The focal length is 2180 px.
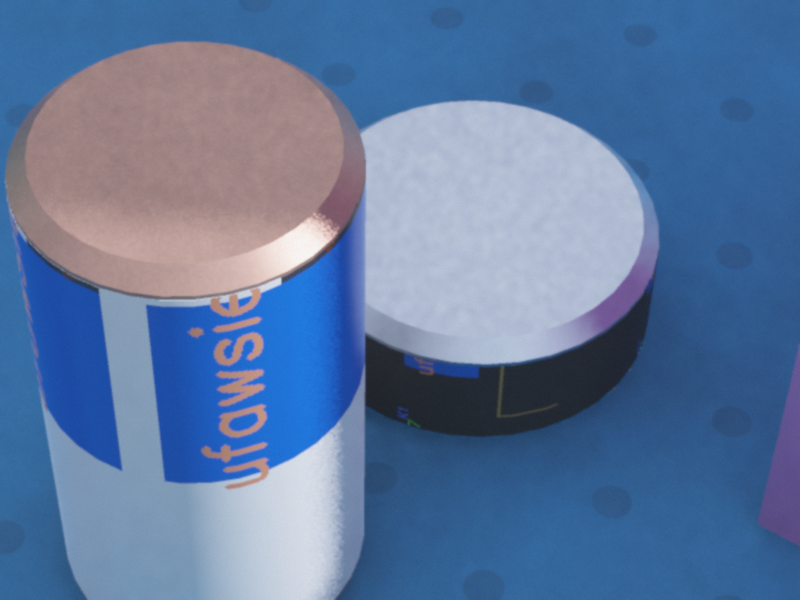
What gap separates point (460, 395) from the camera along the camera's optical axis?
49.2cm

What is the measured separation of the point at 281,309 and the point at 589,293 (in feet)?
0.398

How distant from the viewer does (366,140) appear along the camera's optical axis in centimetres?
52.4

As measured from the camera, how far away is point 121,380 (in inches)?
15.69

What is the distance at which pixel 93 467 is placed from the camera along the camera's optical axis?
0.425m

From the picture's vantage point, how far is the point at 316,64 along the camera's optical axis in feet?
1.949

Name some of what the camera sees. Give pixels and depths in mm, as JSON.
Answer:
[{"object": "can", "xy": [500, 269], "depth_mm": 497}]

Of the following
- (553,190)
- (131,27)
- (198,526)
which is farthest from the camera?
(131,27)

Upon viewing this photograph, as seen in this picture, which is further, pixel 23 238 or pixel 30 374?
pixel 30 374

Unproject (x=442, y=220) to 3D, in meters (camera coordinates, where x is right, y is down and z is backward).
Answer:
(0.010, -0.018, -0.507)

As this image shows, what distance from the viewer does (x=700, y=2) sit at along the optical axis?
0.614 meters

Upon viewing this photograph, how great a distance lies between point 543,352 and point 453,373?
2.1cm

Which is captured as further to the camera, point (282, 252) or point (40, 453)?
point (40, 453)

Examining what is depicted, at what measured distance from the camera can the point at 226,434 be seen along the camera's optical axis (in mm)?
408

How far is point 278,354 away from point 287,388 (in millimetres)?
11

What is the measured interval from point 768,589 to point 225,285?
16.6cm

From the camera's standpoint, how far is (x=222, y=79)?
0.410 meters

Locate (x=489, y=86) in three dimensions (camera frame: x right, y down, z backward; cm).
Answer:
(2.4, -5.8, -58.9)
